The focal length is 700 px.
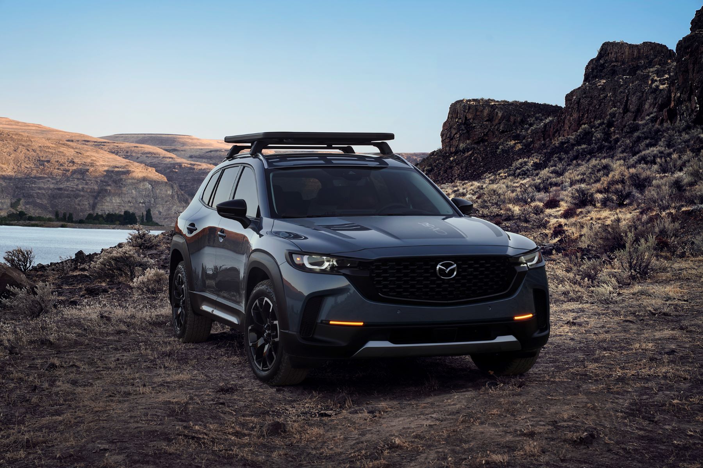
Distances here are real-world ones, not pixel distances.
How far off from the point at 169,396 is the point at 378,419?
172cm

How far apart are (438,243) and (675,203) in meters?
15.1

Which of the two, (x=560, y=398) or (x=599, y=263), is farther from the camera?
(x=599, y=263)

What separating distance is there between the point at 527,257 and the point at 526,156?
48029 millimetres

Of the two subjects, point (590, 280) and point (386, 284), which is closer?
point (386, 284)

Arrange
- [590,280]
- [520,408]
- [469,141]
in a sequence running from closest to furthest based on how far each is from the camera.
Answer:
[520,408]
[590,280]
[469,141]

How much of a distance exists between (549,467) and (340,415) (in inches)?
66.9

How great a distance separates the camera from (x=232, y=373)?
249 inches

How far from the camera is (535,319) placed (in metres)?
5.36

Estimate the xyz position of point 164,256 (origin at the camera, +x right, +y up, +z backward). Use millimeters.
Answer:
(-5225, -639, -19578)

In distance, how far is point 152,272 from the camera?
1326cm

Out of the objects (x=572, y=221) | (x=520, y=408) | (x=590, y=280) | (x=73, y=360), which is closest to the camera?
(x=520, y=408)

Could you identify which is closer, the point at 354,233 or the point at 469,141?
the point at 354,233

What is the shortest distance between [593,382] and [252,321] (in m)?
2.76

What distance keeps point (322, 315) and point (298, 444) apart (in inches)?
41.6

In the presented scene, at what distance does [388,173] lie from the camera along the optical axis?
692 centimetres

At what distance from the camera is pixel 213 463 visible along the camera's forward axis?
12.4ft

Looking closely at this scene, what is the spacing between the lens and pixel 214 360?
22.9ft

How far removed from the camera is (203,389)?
5.63m

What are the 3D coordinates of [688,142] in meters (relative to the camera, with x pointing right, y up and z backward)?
(14.51, 3.94, -30.16)

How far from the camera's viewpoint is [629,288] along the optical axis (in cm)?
1070

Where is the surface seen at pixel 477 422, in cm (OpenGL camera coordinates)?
(76, -115, -426)

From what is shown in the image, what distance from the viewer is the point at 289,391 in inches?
216
